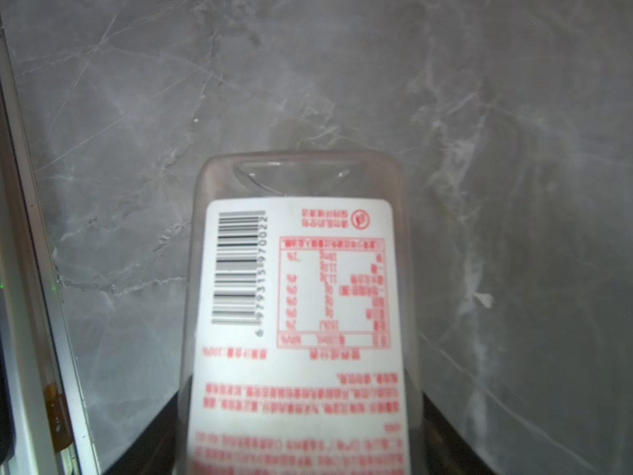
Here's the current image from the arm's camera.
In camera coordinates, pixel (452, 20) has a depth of 159 millimeters.
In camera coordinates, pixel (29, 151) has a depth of 171 millimeters.
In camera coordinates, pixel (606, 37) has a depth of 148 millimeters.
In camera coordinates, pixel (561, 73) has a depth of 146 millimeters.
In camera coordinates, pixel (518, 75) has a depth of 148 millimeters.
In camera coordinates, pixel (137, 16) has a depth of 185 millimeters.
